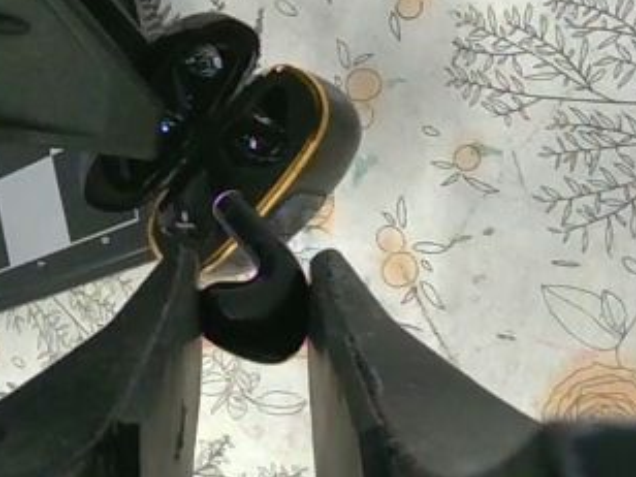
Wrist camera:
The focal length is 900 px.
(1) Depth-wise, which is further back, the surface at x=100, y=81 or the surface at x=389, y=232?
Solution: surface at x=389, y=232
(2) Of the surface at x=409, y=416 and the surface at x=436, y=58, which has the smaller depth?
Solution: surface at x=409, y=416
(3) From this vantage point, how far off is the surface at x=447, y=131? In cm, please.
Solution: 27.9
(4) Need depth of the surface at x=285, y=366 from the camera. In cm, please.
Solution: 31.4
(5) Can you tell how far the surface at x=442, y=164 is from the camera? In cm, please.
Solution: 28.0
